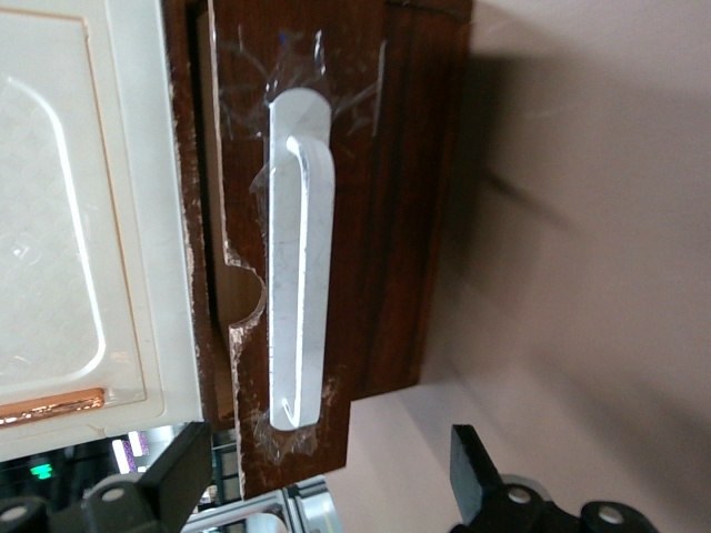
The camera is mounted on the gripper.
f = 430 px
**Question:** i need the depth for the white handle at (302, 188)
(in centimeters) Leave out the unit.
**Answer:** 19.7

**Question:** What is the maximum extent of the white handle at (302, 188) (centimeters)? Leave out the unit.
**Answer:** 18.6

